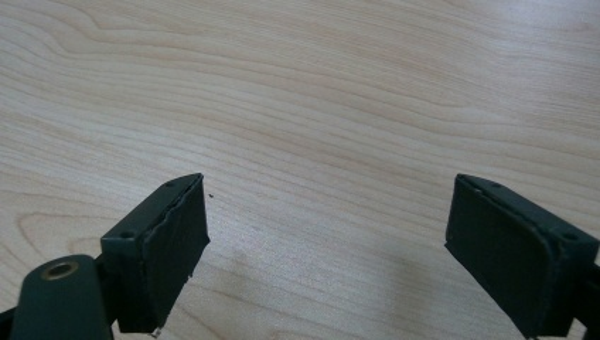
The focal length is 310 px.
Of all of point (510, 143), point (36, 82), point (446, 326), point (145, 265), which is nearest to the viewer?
point (145, 265)

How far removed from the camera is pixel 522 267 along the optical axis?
6.7cm

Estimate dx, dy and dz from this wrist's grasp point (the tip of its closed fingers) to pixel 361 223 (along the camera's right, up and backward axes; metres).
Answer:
(0.016, -0.015, -0.011)

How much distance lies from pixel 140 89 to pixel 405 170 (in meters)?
0.141

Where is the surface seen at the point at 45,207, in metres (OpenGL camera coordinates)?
(-0.106, -0.016, -0.128)

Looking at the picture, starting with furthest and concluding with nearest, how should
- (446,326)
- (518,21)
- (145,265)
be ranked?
(518,21)
(446,326)
(145,265)

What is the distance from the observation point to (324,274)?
0.373 ft

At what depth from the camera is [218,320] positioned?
0.106m

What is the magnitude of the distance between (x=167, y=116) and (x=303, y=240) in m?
0.092

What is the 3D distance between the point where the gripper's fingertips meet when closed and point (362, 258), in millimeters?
31

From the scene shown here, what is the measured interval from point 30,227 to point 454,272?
167 millimetres

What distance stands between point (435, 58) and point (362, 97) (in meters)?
0.053

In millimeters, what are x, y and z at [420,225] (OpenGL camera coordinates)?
(49, -22, -123)

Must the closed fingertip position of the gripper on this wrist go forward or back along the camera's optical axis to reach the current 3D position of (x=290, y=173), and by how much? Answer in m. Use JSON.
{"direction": "forward", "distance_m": 0.023}

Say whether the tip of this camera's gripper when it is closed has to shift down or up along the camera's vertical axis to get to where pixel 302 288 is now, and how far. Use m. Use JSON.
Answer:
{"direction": "down", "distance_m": 0.036}

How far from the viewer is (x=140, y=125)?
15.0cm

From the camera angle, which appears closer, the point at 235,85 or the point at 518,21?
the point at 235,85

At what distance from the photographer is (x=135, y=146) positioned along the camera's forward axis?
5.67 inches

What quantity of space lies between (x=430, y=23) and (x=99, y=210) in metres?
0.206

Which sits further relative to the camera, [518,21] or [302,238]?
[518,21]

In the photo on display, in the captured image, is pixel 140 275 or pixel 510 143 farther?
pixel 510 143

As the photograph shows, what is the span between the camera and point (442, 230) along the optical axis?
12.2 cm

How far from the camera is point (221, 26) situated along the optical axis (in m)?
0.190

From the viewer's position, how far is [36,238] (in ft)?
0.398

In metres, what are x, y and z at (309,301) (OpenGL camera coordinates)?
(0.003, -0.047, -0.109)

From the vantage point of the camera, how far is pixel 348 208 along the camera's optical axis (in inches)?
4.99

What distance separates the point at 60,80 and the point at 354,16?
175mm
